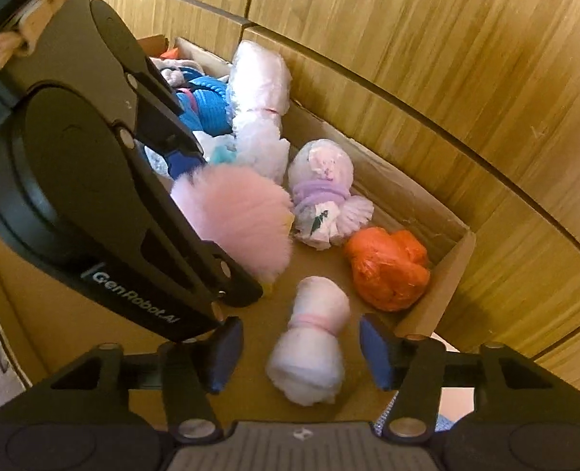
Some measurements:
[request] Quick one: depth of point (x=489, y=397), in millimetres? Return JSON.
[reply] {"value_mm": 60}
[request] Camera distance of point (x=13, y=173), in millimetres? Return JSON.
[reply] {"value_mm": 47}
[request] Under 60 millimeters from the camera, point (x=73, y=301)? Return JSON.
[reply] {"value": false}
